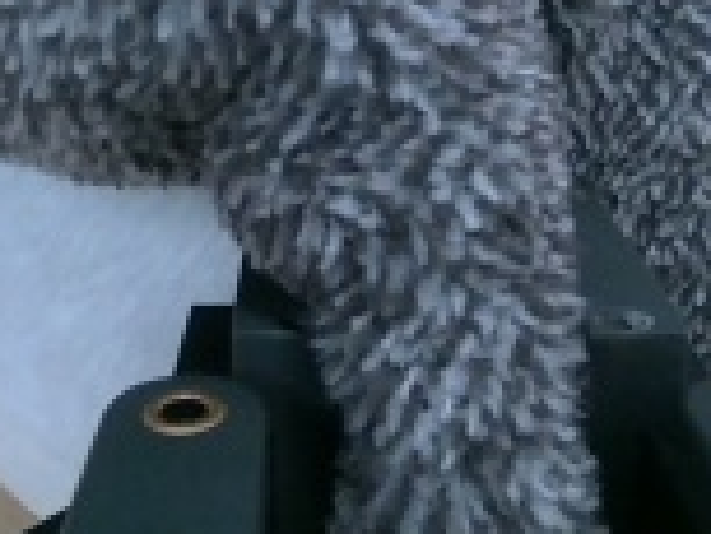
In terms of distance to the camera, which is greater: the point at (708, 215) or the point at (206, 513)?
point at (708, 215)
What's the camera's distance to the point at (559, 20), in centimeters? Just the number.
9.9
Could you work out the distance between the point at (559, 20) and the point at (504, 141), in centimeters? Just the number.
2.8
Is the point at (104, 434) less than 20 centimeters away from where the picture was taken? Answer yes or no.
yes
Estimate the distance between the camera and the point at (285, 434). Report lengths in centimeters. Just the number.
8.0
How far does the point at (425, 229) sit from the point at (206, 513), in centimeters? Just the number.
2.6
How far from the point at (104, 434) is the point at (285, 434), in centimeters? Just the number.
1.5
